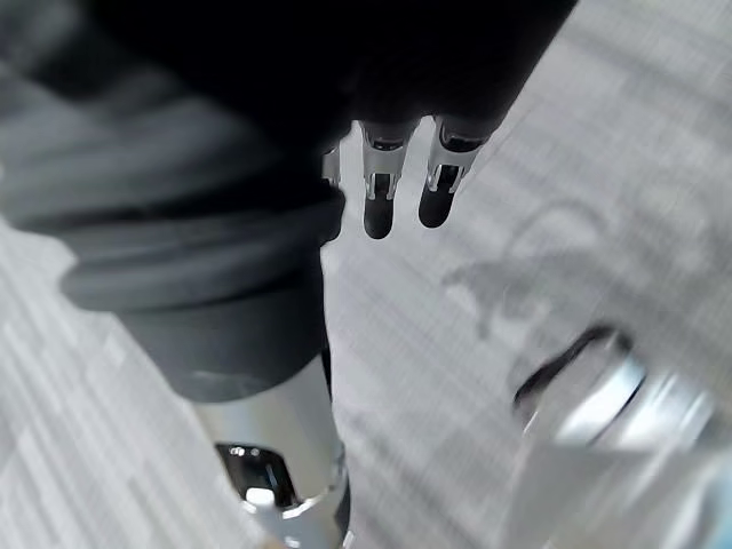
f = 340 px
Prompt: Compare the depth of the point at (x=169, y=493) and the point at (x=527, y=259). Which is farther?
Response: the point at (x=169, y=493)

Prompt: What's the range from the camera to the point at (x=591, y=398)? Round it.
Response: approximately 16in

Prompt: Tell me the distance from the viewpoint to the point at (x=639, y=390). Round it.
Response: approximately 15in

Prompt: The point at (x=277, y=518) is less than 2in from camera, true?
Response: no

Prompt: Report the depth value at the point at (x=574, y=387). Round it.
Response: approximately 16in

